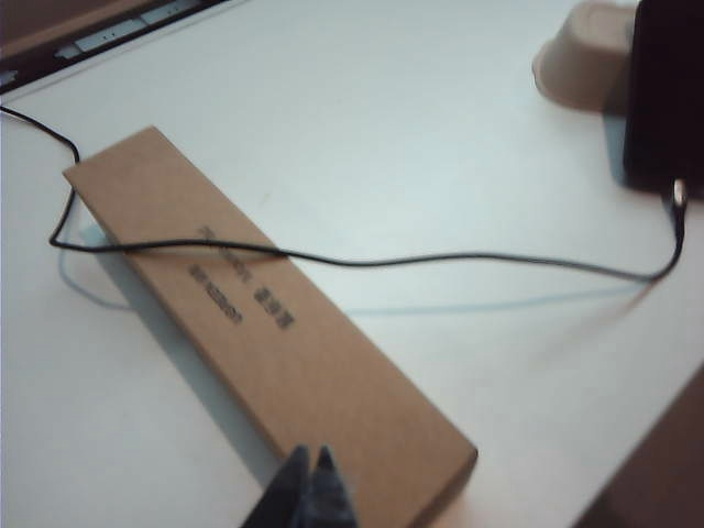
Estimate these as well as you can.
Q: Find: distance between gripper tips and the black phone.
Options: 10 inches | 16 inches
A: 16 inches
